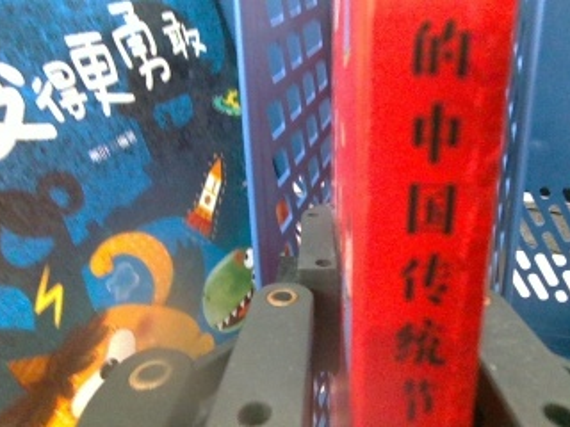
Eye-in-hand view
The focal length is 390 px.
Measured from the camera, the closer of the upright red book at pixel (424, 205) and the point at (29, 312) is the upright red book at pixel (424, 205).
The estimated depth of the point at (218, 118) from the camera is 21.4 centimeters.
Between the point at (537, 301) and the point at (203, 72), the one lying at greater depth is the point at (537, 301).
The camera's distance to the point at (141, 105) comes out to 17.7 centimeters.
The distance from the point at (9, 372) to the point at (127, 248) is 5.7 centimeters.
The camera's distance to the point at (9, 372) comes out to 13.8 centimeters.
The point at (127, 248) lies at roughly 17.2 centimeters from the camera.
